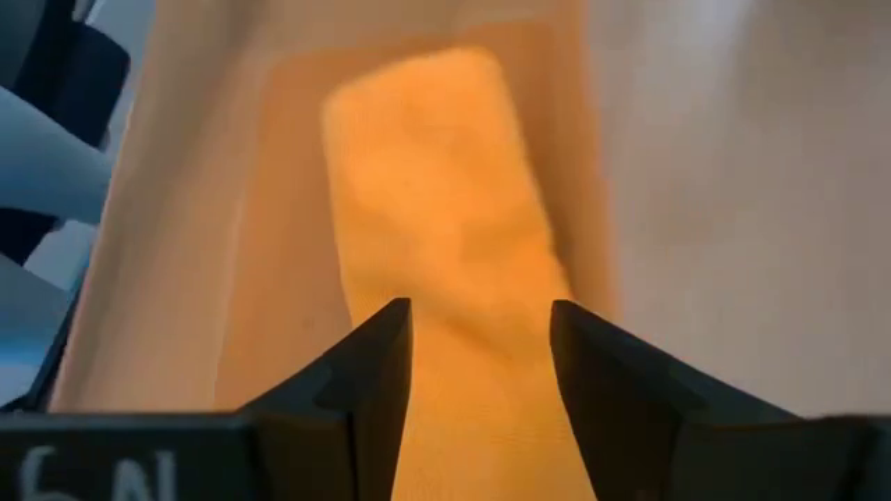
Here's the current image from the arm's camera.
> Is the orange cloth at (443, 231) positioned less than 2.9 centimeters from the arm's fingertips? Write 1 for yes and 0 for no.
0
